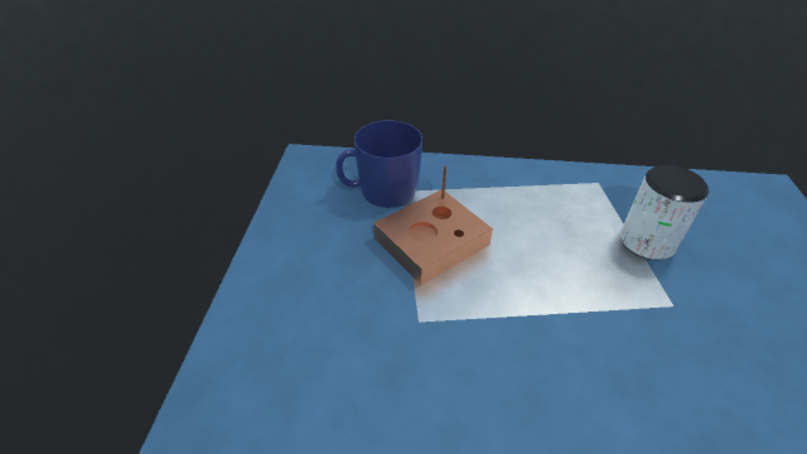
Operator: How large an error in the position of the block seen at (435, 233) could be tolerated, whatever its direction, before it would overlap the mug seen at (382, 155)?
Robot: 3 centimetres
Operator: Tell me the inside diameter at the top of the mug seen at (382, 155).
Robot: 10 centimetres
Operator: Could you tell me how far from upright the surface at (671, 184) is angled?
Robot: 90 deg
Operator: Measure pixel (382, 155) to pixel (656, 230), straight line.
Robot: 40 centimetres
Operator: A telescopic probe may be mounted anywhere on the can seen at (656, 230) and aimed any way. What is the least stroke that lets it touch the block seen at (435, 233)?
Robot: 18 centimetres
